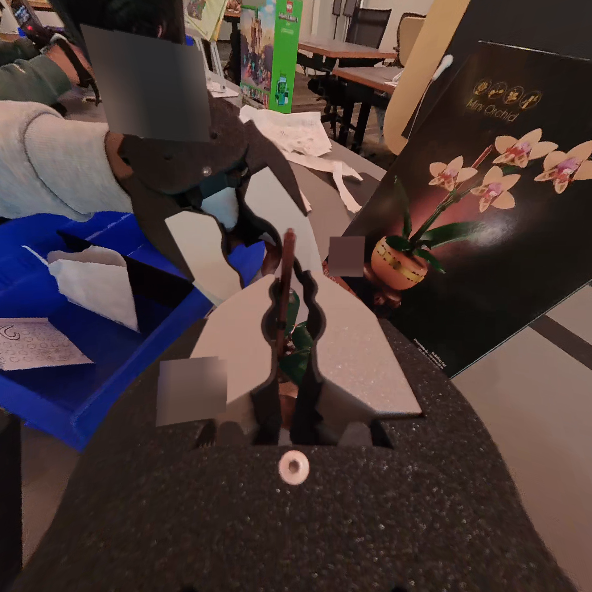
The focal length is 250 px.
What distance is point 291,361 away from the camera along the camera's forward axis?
0.631ft

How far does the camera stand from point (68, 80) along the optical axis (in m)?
0.636

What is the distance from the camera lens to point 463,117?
217mm

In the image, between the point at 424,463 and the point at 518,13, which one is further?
the point at 518,13

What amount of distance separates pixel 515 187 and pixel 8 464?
49.5 centimetres

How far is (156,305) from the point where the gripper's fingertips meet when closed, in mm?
253

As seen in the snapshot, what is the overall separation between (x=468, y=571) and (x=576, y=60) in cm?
29.5

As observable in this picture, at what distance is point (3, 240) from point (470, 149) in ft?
1.442

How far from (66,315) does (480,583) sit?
39.8 cm

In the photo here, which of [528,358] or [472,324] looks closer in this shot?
[472,324]

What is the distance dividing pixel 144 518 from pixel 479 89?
12.77 inches

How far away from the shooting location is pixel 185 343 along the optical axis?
8.3 centimetres

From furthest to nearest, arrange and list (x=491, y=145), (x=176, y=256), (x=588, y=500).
(x=588, y=500) → (x=491, y=145) → (x=176, y=256)

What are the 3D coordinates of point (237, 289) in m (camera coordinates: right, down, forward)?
(-0.035, -0.004, 0.148)

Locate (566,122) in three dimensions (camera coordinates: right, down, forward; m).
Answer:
(0.188, -0.121, 0.173)

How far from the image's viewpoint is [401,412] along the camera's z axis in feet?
0.207

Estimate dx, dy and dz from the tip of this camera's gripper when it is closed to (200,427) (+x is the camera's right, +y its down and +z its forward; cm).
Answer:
(-2.2, 4.2, -8.4)

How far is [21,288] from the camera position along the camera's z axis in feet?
0.859

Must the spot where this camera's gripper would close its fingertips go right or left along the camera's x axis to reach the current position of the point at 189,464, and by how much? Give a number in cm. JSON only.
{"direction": "left", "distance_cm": 2.0}

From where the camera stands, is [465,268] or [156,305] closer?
[465,268]

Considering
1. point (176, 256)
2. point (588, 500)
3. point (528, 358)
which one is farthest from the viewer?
point (528, 358)

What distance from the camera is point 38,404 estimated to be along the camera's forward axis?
0.629 feet

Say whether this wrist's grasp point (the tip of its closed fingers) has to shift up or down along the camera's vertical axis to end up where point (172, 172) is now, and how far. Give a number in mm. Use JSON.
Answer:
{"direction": "up", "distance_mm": 62}

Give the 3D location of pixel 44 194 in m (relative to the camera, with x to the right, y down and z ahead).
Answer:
(-0.208, -0.084, 0.205)

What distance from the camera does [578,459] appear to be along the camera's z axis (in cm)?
24.7

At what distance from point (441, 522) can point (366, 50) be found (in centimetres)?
295.1

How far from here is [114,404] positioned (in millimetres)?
64
